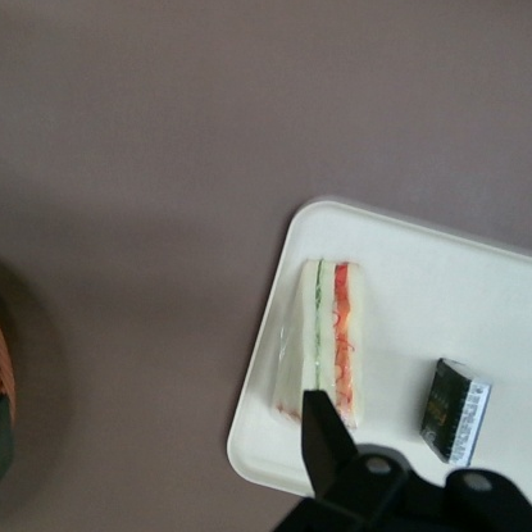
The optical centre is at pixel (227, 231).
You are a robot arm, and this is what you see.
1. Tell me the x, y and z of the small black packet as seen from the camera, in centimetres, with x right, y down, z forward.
(18.6, 14.7, 40.6)
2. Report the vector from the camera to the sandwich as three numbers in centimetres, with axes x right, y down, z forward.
(7.9, 8.7, 38.3)
